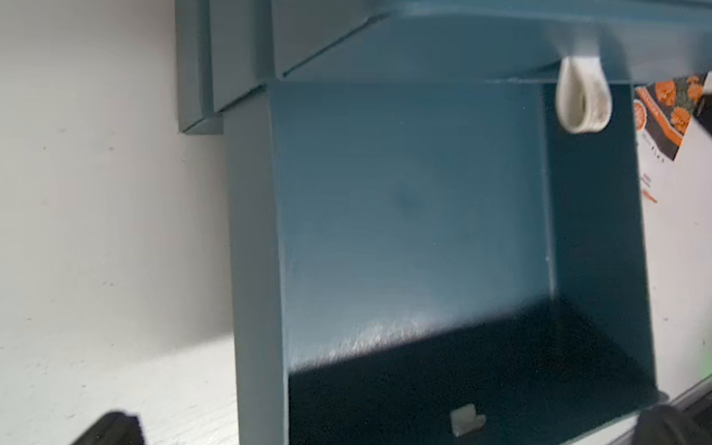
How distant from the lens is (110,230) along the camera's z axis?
29.8cm

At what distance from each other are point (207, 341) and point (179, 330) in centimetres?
1.6

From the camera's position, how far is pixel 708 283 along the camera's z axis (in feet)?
1.710

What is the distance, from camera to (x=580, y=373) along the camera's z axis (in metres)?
0.313

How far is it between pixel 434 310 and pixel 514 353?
56 mm

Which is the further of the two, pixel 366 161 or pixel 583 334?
pixel 583 334

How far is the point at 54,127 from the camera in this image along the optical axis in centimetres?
28.4

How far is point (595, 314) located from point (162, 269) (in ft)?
0.753

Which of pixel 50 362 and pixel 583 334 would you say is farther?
pixel 583 334

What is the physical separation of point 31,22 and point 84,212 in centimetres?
9.0

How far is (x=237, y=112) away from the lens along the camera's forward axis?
0.720 feet

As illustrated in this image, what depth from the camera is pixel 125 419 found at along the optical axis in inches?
3.98

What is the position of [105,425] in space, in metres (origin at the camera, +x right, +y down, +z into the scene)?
(-0.038, 0.028, 0.099)

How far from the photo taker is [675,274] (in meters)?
0.500

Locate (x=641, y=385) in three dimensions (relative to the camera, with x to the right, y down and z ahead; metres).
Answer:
(0.144, 0.074, 0.295)

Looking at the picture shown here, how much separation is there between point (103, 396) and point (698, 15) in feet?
0.966

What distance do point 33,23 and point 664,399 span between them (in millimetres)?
350

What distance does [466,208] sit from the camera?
30.7 cm

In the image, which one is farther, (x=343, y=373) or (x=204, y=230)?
(x=204, y=230)

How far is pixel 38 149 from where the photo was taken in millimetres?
282

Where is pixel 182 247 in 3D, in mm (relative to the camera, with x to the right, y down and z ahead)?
(-89, 9, 313)
